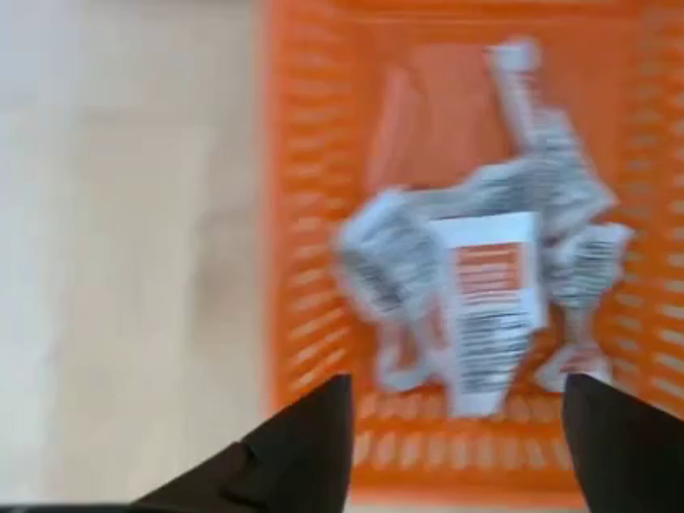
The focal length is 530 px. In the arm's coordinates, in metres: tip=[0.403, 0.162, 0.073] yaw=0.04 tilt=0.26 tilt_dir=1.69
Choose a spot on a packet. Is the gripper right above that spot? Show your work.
Packet: at (492, 296)
Where the gripper would land: (444, 344)
Gap right in the image ~ 0.015 m
Gap up in the image ~ 0.015 m
Image right, in the arm's axes = (cos(yaw), sin(yaw)) = (cos(0.04), sin(0.04)) = (0.999, 0.040)
Image up, in the arm's axes = (-sin(yaw), cos(yaw)) = (-0.040, 0.999)
Move = gap right * image right + gap up * image up = 0.015 * (0.999, 0.040) + 0.015 * (-0.040, 0.999) = (0.014, 0.016) m
Goal = tip + move = (0.403, 0.162) + (0.014, 0.016) = (0.417, 0.178) m
Length of the move = sqrt(0.014**2 + 0.016**2) = 0.021 m
Lined up (within 0.02 m)? 0.021 >= 0.02, so no
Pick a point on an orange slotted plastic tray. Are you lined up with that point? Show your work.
Orange slotted plastic tray: at (652, 67)
Where the gripper would land: (444, 344)
Gap right in the image ~ 0.061 m
Gap up in the image ~ 0.084 m
Image right, in the arm's axes = (cos(yaw), sin(yaw)) = (cos(0.04), sin(0.04)) = (0.999, 0.040)
Image up, in the arm's axes = (-sin(yaw), cos(yaw)) = (-0.040, 0.999)
Move = gap right * image right + gap up * image up = 0.061 * (0.999, 0.040) + 0.084 * (-0.040, 0.999) = (0.058, 0.086) m
Goal = tip + move = (0.403, 0.162) + (0.058, 0.086) = (0.461, 0.248) m
Length of the move = sqrt(0.058**2 + 0.086**2) = 0.104 m
Lined up (within 0.02 m)? 0.104 >= 0.02, so no
